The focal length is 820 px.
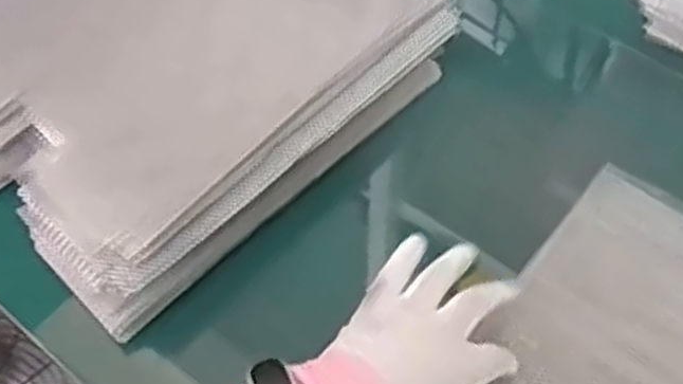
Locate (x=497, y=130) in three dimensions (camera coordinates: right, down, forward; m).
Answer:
(0.203, -0.081, 1.071)

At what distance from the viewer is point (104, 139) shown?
615 millimetres

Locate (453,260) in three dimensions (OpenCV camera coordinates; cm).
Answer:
(7.3, 4.5, 54.4)

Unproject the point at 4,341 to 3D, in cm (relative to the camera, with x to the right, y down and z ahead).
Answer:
(-41.4, 18.3, 101.5)

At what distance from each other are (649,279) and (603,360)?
0.081 m

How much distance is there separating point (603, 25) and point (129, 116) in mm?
656

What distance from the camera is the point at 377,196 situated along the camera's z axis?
107.5 cm

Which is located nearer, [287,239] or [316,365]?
[316,365]

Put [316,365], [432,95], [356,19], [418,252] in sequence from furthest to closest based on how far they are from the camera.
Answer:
[432,95], [356,19], [418,252], [316,365]

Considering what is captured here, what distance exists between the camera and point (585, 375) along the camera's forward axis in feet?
2.381

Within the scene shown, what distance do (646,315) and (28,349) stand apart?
0.734m

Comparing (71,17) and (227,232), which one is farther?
(71,17)

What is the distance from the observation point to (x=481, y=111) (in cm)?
107.4

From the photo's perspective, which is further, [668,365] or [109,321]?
[668,365]

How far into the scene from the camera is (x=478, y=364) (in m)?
0.512

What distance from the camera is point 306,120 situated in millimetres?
605

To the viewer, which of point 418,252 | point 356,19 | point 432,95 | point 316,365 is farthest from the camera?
point 432,95

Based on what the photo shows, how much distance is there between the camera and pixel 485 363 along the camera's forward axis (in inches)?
20.23

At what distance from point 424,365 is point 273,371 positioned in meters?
0.097

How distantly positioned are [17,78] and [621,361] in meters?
0.576

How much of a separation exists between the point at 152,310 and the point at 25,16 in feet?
0.938

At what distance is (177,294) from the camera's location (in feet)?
1.939

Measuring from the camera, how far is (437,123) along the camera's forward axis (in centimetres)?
107.0
